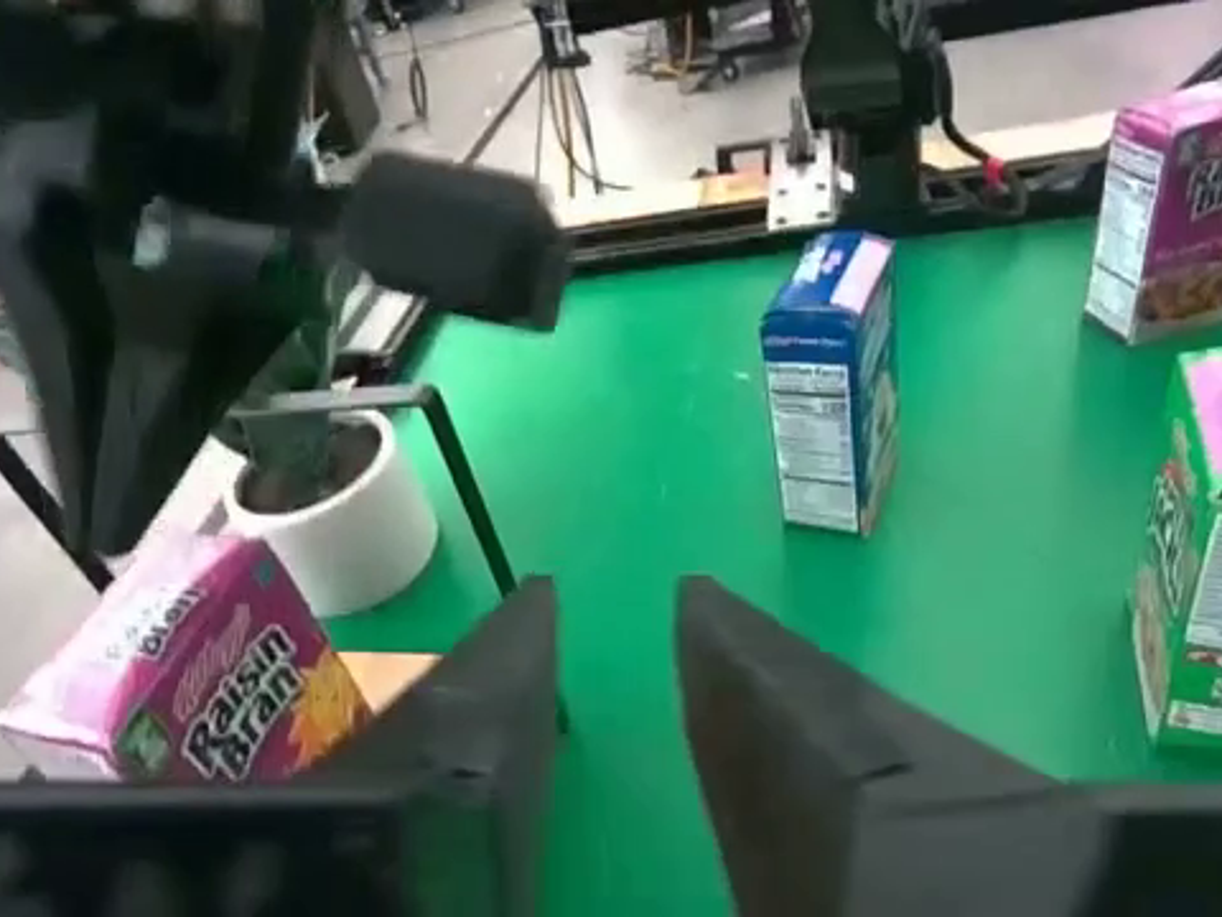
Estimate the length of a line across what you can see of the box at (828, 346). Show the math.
True size ≈ 13.7 cm
Edge pixels: (825, 235), (834, 528)
Size in pixels = √((834 − 825)² + (528 − 235)²) = 293 px
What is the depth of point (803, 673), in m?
0.076
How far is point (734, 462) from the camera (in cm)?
46.5
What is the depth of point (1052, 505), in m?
0.384
